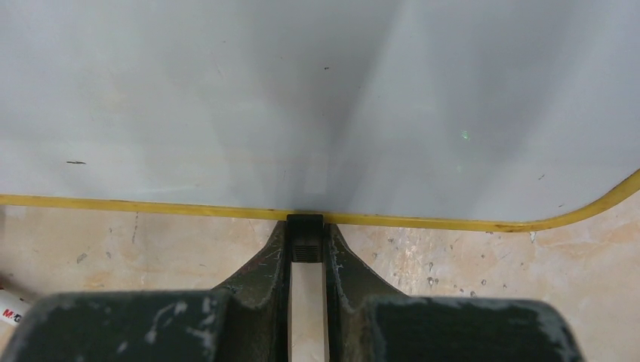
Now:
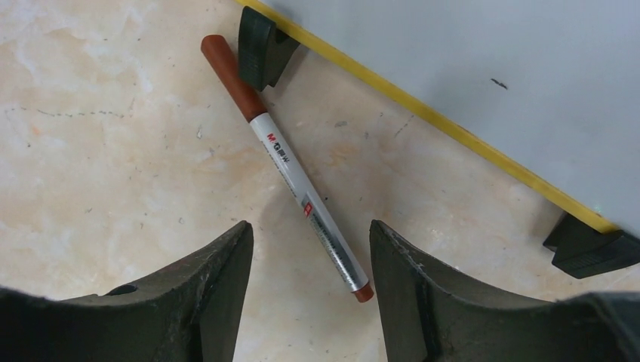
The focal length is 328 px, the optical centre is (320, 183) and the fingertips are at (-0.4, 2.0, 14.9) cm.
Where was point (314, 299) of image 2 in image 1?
out of view
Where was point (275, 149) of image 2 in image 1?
[17, 321]
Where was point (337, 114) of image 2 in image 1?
[73, 250]
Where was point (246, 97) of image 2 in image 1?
out of view
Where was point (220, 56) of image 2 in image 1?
out of view
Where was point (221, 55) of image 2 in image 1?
out of view
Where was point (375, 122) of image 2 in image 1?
[109, 239]
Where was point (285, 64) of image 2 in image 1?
out of view
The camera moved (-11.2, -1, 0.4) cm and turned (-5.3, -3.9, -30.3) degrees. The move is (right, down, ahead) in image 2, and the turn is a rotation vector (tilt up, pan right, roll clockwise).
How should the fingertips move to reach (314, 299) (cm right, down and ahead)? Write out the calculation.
In image 1: out of view, so can't triangulate
Depth ≈ 16.6 cm
Right of the camera = (x − centre x) × depth ÷ focal length = (314 − 320) × 16.6 ÷ 328 = -0.3 cm
Down from the camera = (y − centre y) × depth ÷ focal length = (299 − 183) × 16.6 ÷ 328 = 5.9 cm
From the fingertips = (right, down, depth) − fingertips = (-0.3, 5.9, 16.6) − (-0.4, 2.0, 14.9) = (0.1, 3.9, 1.7) cm
Between the fingers? no
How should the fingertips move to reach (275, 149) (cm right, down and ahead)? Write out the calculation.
In image 1: (17, 321)
Lens distortion: small
Without the rotation = (17, 321) rotated by (5.3, 3.9, 30.3) degrees = (40, 129)
Shift in x = 40 − 275 = -235 px
Pixels from centre = 40 − 320 = -280 px
Depth = (focal length × move right − pixels from centre × move ahead) ÷ shift = (328 × (-11.2) − (-280) × 0.4) ÷ (-235) = (-3673.6 − (-112)) ÷ (-235) = -3561.6 ÷ (-235) = 15.2 cm
Right of the camera = (x − centre x) × depth ÷ focal length = (275 − 320) × 15.2 ÷ 328 = -2.1 cm
Down from the camera = (y − centre y) × depth ÷ focal length = (149 − 183) × 15.2 ÷ 328 = -1.6 cm
From the fingertips = (right, down, depth) − fingertips = (-2.1, -1.6, 15.2) − (-0.4, 2.0, 14.9) = (-1.7, -3.6, 0.3) cm
Between the fingers? no
